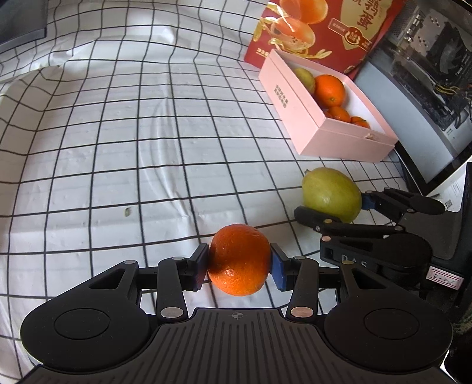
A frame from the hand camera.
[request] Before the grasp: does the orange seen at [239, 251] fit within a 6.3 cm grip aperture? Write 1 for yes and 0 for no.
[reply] 1
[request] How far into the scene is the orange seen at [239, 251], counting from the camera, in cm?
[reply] Roughly 12.3 cm from the viewpoint.
